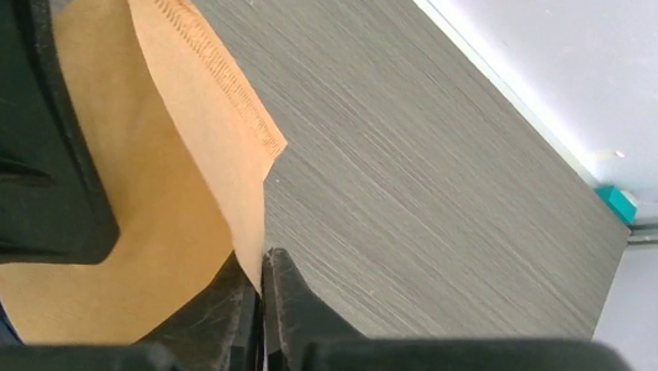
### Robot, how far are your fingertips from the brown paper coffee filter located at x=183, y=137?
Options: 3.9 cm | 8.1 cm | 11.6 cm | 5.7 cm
3.9 cm

